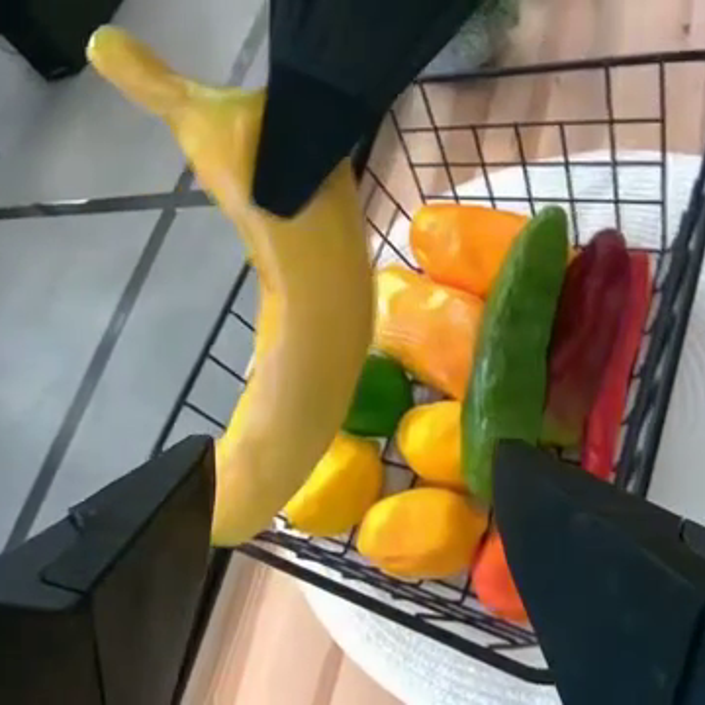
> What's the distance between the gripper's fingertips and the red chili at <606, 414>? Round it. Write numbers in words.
eleven inches
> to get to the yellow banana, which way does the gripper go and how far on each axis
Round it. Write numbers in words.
left zero inches, up one inch, forward four inches
